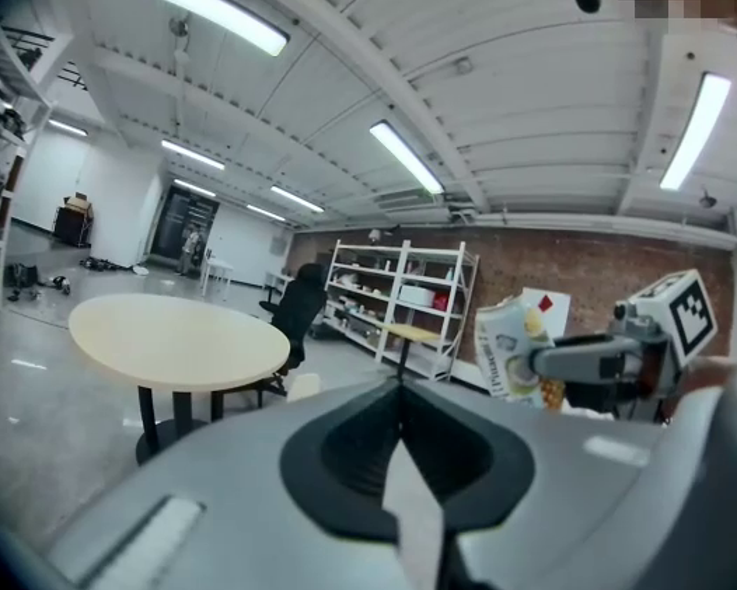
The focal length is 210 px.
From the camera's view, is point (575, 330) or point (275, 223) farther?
point (275, 223)

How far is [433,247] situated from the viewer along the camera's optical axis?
3460mm

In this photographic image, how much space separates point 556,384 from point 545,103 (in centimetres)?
206.8

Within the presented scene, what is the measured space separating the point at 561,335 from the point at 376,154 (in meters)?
3.042

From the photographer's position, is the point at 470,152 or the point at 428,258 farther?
the point at 428,258

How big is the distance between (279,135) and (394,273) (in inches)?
101.33

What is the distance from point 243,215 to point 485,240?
19.823 feet

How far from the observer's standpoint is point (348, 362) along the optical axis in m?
2.866

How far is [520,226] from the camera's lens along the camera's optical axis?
2.303m

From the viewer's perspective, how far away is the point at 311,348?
3.083 meters

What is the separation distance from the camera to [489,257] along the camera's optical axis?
275.0 centimetres

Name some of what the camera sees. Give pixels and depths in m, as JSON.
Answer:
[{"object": "can", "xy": [513, 348], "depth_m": 0.159}]

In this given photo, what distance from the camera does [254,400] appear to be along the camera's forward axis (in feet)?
5.021

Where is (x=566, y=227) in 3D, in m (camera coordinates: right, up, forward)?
(2.413, 0.787, 1.833)

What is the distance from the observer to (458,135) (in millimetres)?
1635

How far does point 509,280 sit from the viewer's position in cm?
251.7

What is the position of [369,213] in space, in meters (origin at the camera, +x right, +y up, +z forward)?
(-0.007, 1.905, 4.708)

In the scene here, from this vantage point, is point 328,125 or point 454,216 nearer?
point 328,125
